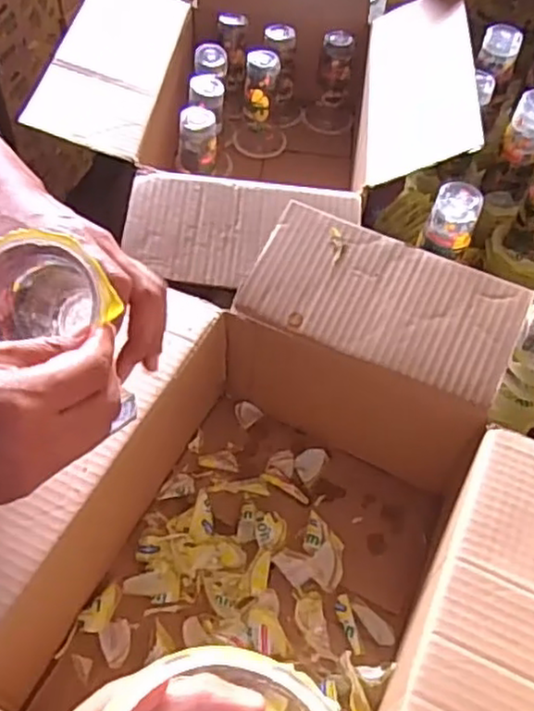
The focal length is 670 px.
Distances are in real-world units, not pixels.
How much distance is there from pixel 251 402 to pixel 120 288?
1.012 ft

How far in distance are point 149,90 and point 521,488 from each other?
0.569m

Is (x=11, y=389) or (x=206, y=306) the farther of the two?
(x=206, y=306)

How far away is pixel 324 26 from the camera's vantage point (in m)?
0.874

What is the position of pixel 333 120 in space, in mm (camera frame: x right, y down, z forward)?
(93, -326, 923)

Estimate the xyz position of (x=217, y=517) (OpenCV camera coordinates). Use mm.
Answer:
(-44, 142, 594)

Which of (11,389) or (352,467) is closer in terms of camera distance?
(11,389)

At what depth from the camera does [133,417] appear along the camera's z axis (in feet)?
1.676

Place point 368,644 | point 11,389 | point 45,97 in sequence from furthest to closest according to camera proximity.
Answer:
point 45,97
point 368,644
point 11,389

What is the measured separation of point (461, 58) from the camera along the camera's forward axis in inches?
28.75

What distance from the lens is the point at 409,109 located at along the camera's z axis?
2.343 ft

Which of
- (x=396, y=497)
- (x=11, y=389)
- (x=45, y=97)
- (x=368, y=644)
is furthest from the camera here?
(x=45, y=97)

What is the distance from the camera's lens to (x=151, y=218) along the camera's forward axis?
0.651 meters

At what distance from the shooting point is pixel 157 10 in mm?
842

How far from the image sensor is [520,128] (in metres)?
0.677

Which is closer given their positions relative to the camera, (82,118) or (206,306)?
(206,306)

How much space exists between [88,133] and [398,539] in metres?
0.497

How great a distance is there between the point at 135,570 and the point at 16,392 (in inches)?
13.36

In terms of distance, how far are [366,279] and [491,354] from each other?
12.0 cm

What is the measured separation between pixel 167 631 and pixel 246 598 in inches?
2.67

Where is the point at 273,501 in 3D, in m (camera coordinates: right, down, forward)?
(0.006, 0.130, 0.605)

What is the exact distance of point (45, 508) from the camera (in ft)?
1.527

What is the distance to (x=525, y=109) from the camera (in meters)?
0.669
